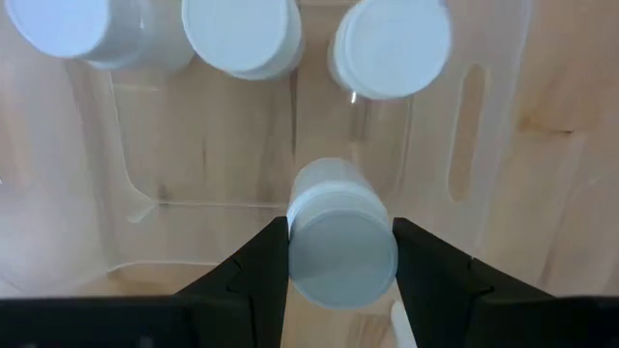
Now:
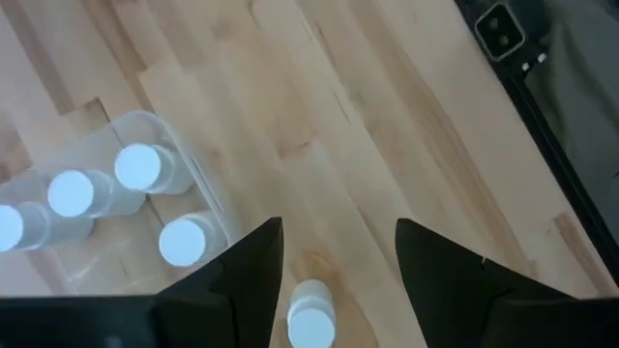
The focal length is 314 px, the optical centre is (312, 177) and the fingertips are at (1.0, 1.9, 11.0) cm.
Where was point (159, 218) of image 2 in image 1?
[292, 110]
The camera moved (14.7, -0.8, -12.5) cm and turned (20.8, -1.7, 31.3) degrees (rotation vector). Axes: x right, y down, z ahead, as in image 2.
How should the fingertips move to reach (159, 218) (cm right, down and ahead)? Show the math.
Match in image 1: (292, 110)
Lens distortion: small
With the camera's turn undone = (292, 110) rotated by (-20.8, 1.7, -31.3) degrees = (300, 237)
Parallax in x = 300 − 159 = 141 px
Pixels from centre = 300 − 312 = -12 px
Depth = (focal length × move right − pixels from centre × move ahead) / parallax = (314 × 14.7 − (-12) × (-12.5)) / 141 = (4615.8 − 150) / 141 = 4465.8 / 141 = 31.7 cm
Right of the camera ≈ -15.6 cm
Down from the camera ≈ 4.2 cm
From the fingertips = (right, down, depth) − fingertips = (-15.6, 4.2, 31.7) − (1.0, 1.9, 11.0) = (-16.6, 2.3, 20.7) cm
Between the fingers? no
